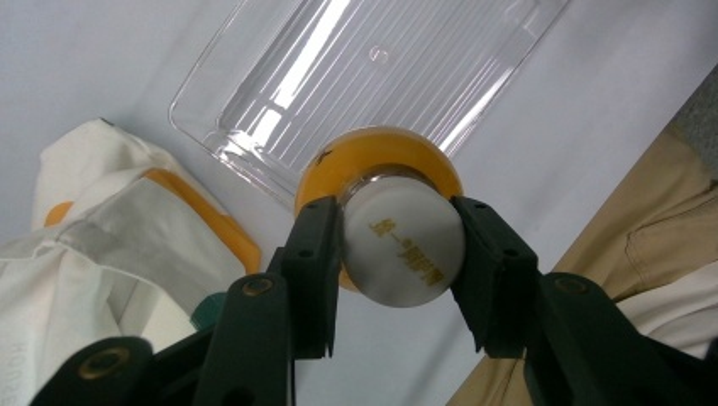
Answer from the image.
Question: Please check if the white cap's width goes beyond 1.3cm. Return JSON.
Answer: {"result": true}

